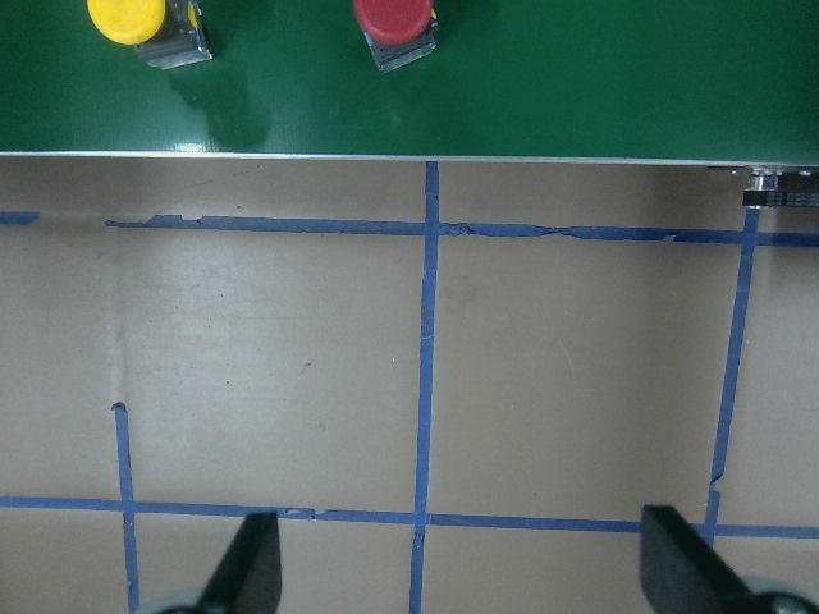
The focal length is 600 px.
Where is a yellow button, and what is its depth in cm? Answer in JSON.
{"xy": [129, 22], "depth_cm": 30.9}
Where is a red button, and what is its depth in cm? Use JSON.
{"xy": [393, 22], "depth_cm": 31.7}
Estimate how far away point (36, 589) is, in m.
0.517
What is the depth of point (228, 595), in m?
0.110
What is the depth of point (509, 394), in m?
0.473
